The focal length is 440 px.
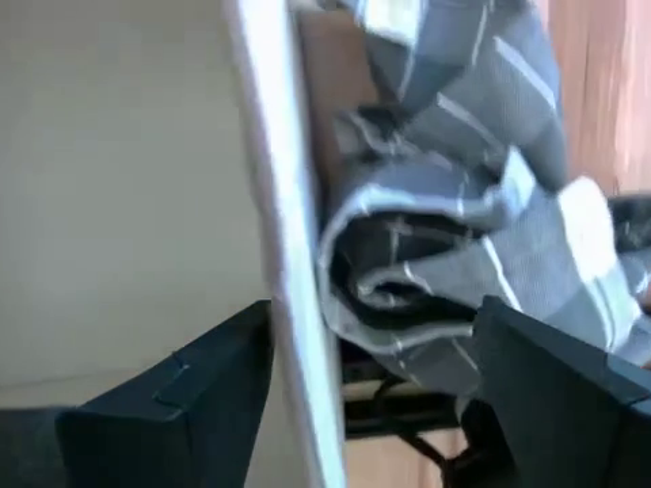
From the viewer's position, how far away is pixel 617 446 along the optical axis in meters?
0.06

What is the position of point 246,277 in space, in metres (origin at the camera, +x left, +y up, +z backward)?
(0.055, -0.023, -0.306)

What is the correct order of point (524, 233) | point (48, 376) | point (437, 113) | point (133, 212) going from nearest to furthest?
point (524, 233), point (437, 113), point (133, 212), point (48, 376)

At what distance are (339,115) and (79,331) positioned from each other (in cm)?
24.2

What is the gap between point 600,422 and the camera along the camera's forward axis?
61 millimetres

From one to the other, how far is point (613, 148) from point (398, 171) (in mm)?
176

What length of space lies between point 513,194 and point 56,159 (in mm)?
270

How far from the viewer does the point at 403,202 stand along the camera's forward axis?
6.60 inches

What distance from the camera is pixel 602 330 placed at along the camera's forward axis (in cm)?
16.2

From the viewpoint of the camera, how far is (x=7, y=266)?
30.6 cm

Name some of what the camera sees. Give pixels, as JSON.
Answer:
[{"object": "grey striped towel", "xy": [472, 231]}]

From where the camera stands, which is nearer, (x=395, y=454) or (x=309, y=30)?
(x=309, y=30)

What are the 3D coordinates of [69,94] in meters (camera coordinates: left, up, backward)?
(0.154, 0.090, -0.267)

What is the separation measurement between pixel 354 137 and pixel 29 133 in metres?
0.20

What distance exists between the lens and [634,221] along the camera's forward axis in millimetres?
233

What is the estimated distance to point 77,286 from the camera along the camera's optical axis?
0.31 meters

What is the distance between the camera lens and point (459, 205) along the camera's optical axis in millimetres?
167

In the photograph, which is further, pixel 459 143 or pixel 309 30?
pixel 309 30
